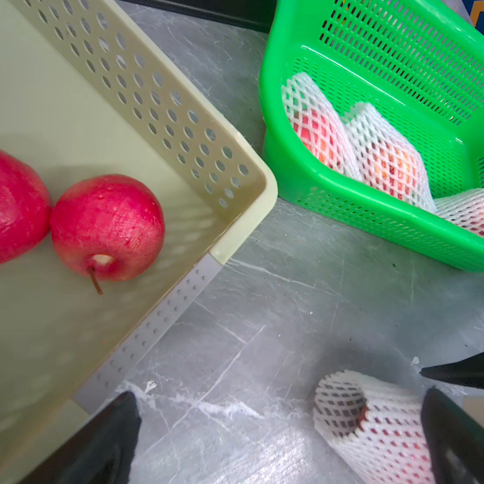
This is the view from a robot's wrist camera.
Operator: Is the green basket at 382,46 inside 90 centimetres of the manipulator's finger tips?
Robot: yep
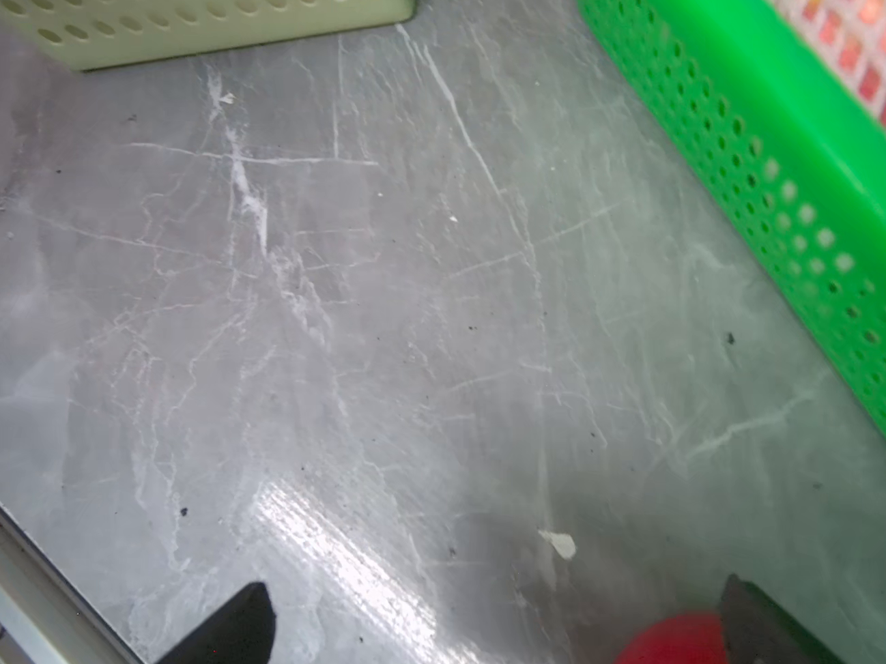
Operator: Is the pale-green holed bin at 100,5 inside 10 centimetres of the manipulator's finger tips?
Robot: nope
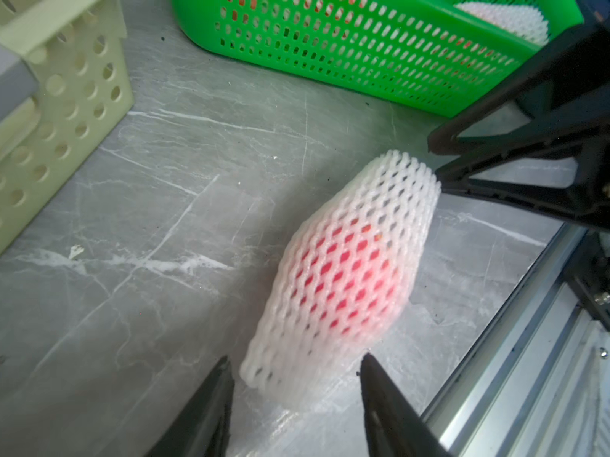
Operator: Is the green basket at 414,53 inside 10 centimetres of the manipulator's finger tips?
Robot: nope
